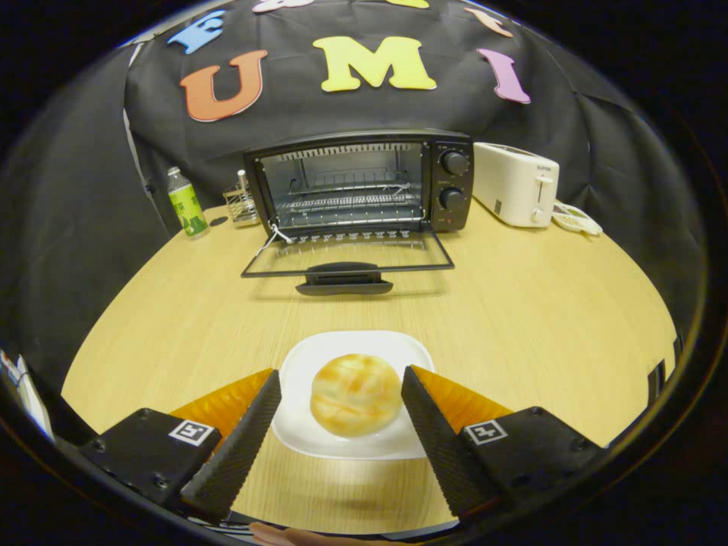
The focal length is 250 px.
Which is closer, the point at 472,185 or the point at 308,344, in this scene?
the point at 308,344

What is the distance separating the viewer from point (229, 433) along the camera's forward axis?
6.6 centimetres

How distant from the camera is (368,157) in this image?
0.494 meters

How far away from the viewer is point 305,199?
46.5 centimetres

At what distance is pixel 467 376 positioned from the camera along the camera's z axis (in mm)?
193

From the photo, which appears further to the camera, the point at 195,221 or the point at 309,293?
the point at 195,221

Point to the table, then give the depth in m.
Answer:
(533, 318), 0.238 m

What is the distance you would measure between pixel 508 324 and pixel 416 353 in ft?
0.380

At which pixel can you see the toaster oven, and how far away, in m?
(359, 183), 0.515 m

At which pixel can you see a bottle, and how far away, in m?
[186, 202], 0.425 m

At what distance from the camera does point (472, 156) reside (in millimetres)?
295

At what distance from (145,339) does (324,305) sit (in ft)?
0.905

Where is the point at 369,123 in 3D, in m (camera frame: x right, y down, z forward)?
(0.027, -0.486, 0.582)

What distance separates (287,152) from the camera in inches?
11.52

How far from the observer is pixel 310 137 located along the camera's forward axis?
0.294m

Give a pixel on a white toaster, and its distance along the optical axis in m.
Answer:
(516, 184), 0.352 m

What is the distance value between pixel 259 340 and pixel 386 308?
14.7cm

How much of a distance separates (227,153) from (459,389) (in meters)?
0.834

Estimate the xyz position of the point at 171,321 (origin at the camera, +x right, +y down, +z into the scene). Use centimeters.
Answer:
(-27.5, 7.7, 27.1)

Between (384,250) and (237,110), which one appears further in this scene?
(237,110)

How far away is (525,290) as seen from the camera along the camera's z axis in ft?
0.912
